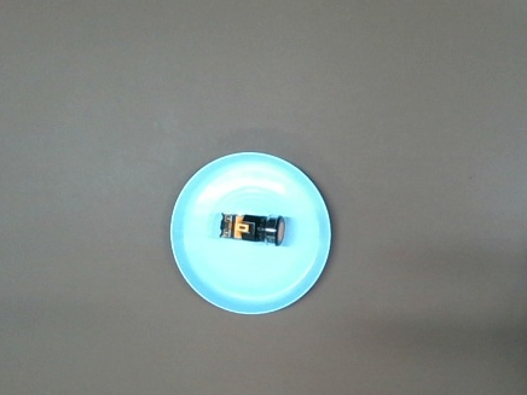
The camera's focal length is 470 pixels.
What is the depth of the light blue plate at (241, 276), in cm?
54.3
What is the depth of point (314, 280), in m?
0.543
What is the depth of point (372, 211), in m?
0.543
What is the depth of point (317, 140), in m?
0.538
